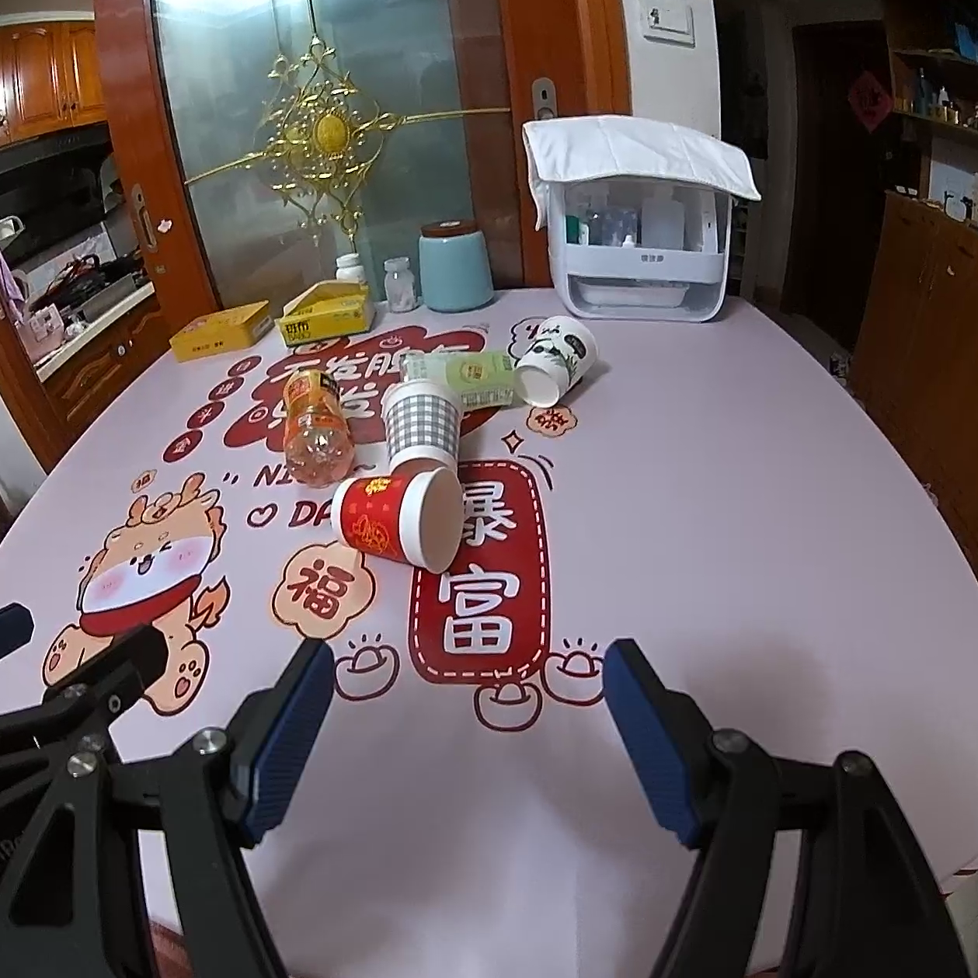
(1) If the panda-print cup located at [563, 351] were knocked directly away from the red paper cup located at [408, 520], would it slide toward the left or right edge of the picture?
Solution: right
(2) If the two objects switched spots, which would shift left in the camera's view, the panda-print cup located at [563, 351] or the orange plastic bottle located at [317, 439]?
Solution: the panda-print cup
(3) If air were blown at the orange plastic bottle located at [317, 439] from the photo's middle outward, which way would the orange plastic bottle located at [317, 439] be pushed, right or left?
Solution: left
